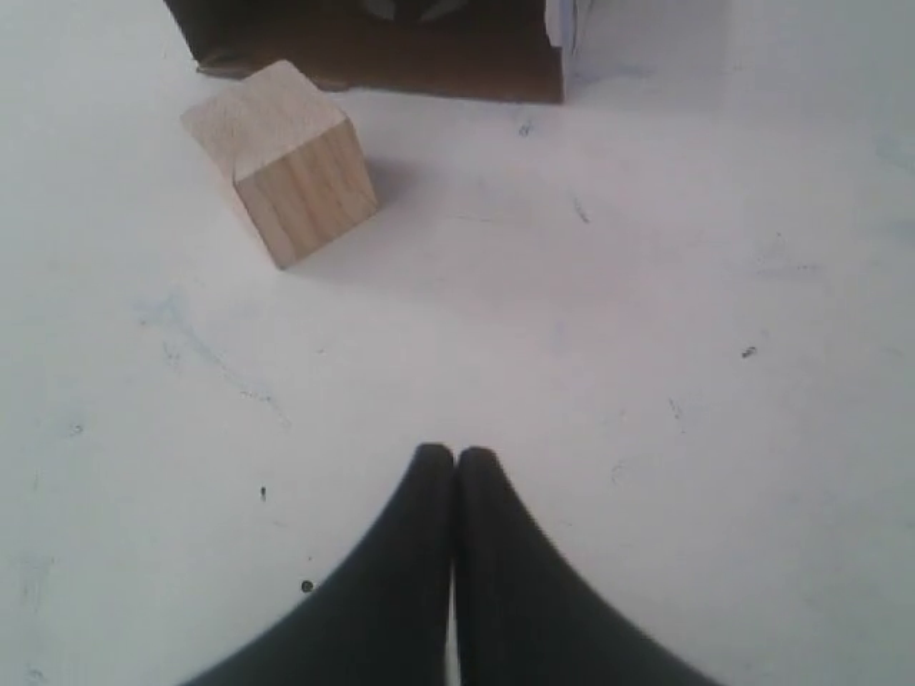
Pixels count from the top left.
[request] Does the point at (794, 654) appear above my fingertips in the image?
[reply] no
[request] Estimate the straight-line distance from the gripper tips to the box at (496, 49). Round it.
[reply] roughly 0.36m
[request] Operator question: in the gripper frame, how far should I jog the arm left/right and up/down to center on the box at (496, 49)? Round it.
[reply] 0.03m right, then 0.07m up
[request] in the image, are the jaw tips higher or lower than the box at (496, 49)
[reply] lower
